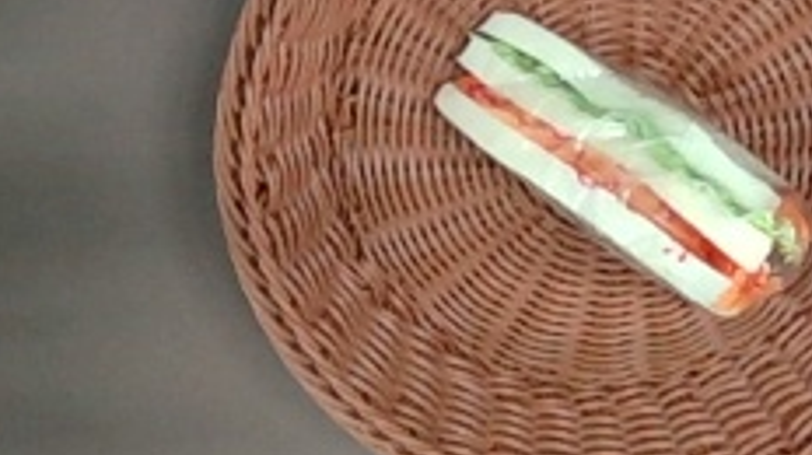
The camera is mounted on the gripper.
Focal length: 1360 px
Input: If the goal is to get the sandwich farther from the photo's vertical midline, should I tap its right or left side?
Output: Left
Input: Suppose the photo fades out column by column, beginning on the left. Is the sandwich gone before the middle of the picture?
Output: No
